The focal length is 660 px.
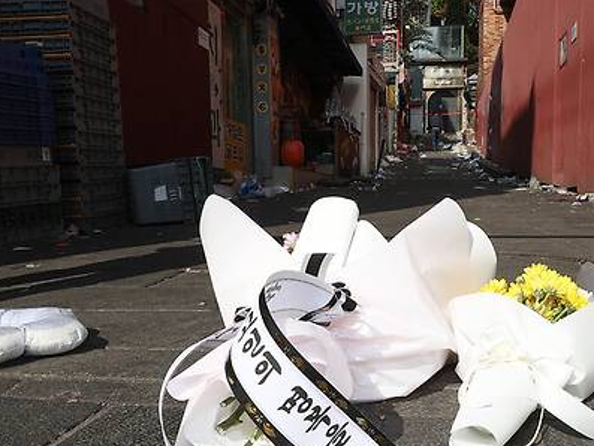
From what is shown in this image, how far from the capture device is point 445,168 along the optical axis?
69.4ft

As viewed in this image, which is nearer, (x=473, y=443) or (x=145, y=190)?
(x=473, y=443)

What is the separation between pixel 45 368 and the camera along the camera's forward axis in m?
1.97

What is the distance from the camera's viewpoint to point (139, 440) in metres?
1.43

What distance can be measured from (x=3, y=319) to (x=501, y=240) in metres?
3.19

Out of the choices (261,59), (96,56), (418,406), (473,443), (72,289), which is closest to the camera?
(473,443)

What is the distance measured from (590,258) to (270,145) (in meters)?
8.50

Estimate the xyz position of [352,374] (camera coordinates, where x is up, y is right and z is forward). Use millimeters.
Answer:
(-359, 132, 1547)

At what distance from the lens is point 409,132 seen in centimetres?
4827

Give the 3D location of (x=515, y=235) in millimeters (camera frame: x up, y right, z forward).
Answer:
(-91, 1574, 4637)

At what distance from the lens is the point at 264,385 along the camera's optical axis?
1.24 m

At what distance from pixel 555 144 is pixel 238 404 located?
962 cm

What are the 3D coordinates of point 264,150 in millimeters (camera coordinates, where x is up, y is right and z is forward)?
(1261, -559, 11585)

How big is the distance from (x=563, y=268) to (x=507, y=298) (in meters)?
1.74

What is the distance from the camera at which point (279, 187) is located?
34.2ft

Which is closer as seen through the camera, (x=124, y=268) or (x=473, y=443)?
(x=473, y=443)

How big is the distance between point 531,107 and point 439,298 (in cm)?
1176

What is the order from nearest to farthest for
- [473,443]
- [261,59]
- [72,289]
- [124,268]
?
[473,443] < [72,289] < [124,268] < [261,59]

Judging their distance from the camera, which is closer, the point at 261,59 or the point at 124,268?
the point at 124,268

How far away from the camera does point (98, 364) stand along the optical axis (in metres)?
2.00

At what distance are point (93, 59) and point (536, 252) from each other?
3.72 metres

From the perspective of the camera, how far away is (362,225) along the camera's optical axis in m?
1.96

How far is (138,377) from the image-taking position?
1.84m
